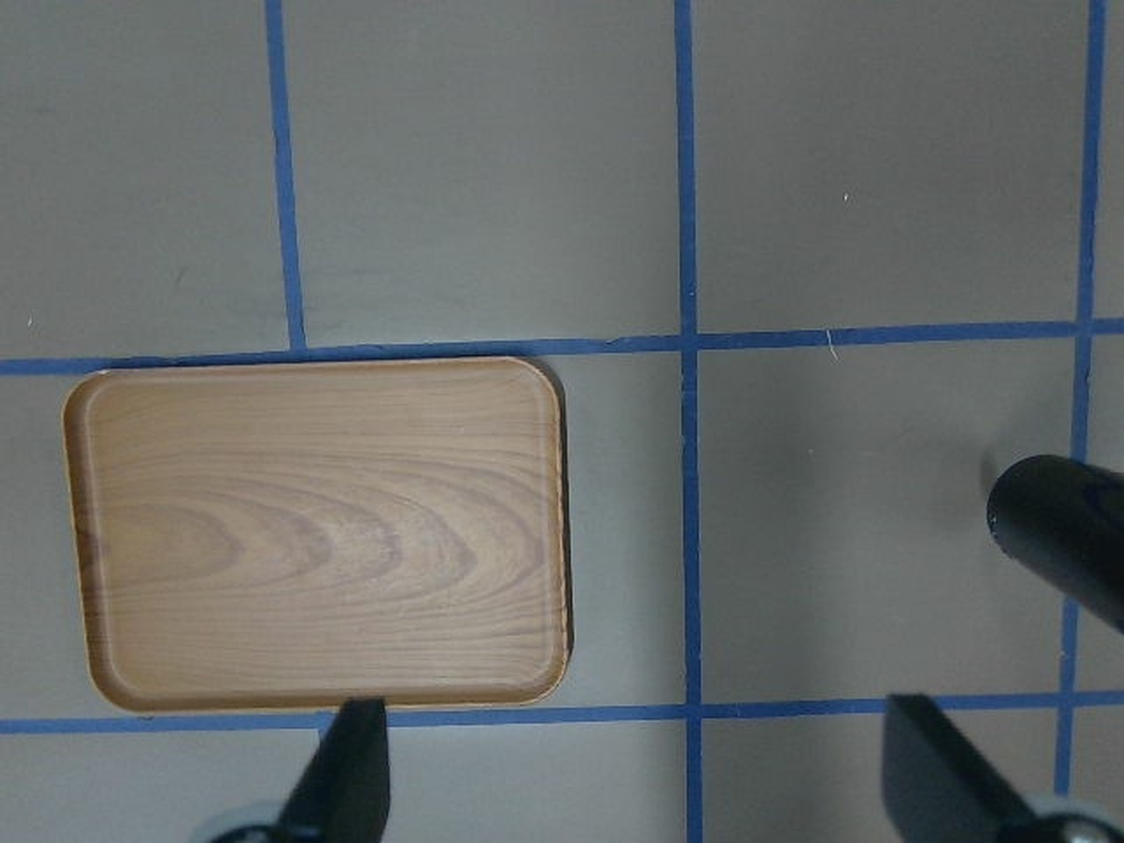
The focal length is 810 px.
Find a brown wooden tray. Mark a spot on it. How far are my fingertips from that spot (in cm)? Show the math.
Where the fingertips would meet: pixel (629, 716), depth: about 16.0 cm
Brown wooden tray: pixel (309, 534), depth: about 51.9 cm
Forward = object depth - fingertip depth = 51.9 - 16.0 = 35.9 cm
Right of the fingertips: about -17.6 cm
Down from the fingertips: about 1.3 cm
Total distance = sqrt(forward^2 + right^2 + down^2) = sqrt(35.9^2 + (-17.6)^2 + 1.3^2) = 40.0 cm
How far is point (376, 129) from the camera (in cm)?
49.0
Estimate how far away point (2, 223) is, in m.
0.499
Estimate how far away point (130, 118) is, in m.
0.490
